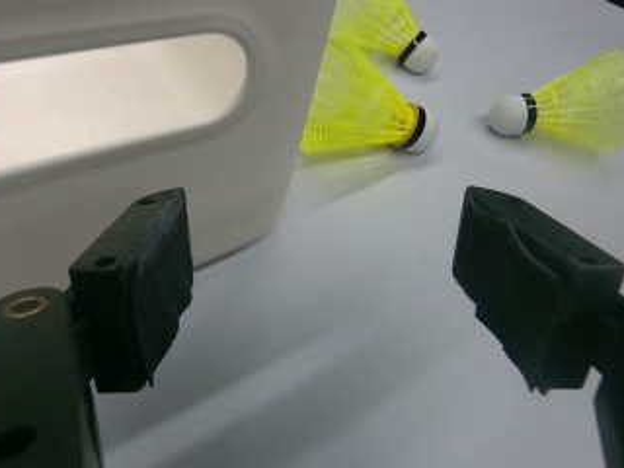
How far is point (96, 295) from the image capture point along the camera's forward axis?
7.0 cm

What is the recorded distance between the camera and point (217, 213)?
154 millimetres

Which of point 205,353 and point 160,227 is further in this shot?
point 205,353

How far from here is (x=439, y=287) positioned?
0.205 metres

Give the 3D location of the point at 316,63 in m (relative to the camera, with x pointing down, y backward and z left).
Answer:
(-0.055, -0.136, -0.001)

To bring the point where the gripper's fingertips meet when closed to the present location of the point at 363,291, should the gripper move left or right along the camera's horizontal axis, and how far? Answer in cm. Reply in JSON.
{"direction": "right", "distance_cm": 2.3}

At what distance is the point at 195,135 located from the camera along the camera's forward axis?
0.387 ft

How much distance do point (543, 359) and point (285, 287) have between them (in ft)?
0.398

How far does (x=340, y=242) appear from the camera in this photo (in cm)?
21.0

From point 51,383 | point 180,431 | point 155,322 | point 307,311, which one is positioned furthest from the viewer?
point 307,311

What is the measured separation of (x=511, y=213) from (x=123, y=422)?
13.6 cm

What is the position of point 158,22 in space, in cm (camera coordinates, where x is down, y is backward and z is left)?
(-4.6, -9.0, 3.3)

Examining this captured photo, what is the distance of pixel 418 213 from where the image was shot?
234mm

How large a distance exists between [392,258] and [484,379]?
66mm

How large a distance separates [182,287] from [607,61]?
30.7 cm

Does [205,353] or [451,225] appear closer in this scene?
[205,353]

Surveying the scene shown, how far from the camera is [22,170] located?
9.6cm

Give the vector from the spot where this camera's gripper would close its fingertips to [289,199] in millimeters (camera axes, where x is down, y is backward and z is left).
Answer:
(-13, -114, 12)

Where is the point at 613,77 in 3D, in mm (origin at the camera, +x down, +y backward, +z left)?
(-97, -268, -186)

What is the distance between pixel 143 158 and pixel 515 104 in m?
0.255

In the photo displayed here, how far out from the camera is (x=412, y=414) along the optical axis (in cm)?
16.3

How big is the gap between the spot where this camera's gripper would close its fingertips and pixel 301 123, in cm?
5.8

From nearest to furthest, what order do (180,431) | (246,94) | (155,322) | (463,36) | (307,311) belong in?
(155,322) < (246,94) < (180,431) < (307,311) < (463,36)

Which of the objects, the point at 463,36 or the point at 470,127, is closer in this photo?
the point at 470,127

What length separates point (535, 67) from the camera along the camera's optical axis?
381mm

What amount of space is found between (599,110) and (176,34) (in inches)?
10.87

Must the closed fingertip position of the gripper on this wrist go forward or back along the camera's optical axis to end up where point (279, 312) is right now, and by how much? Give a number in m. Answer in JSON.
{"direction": "forward", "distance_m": 0.071}
